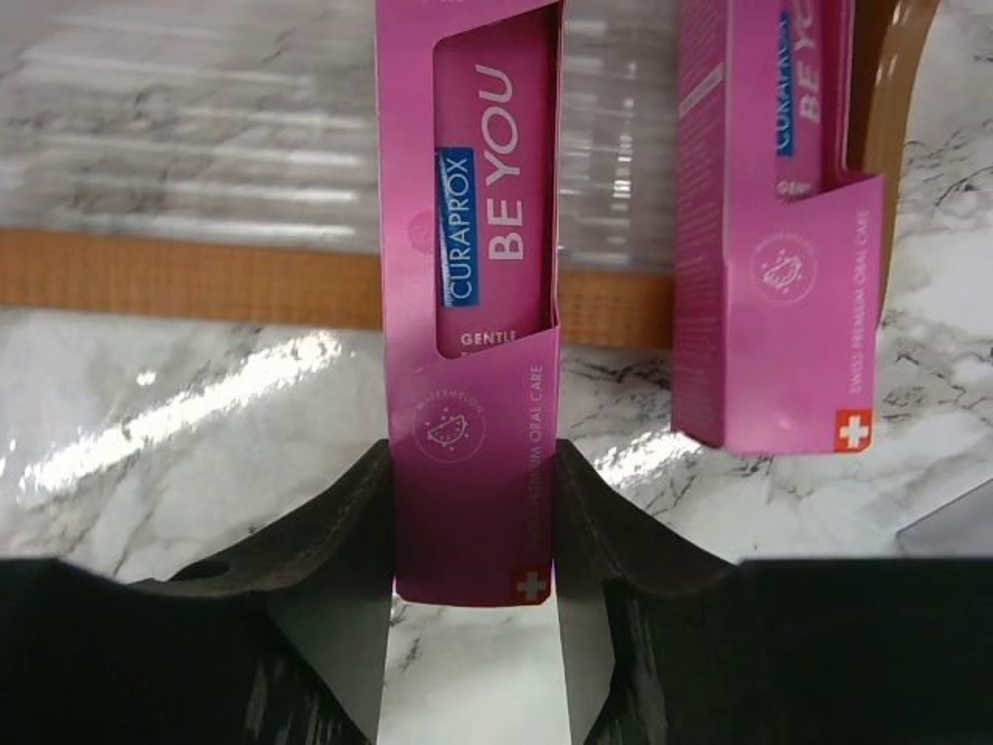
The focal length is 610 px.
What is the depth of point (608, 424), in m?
0.193
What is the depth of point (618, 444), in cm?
19.4
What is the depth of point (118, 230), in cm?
17.3
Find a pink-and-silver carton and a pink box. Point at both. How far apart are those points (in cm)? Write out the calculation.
Pink-and-silver carton: at (467, 70), depth ≈ 12.0 cm
Pink box: at (778, 275), depth ≈ 13.4 cm
Offset in the image plane ≈ 7.8 cm
Depth offset = 13.4 - 12.0 = 1.4 cm
Straight-line distance = √(offset in the image plane² + depth offset²) = √(7.8² + 1.4²) = 7.9 cm
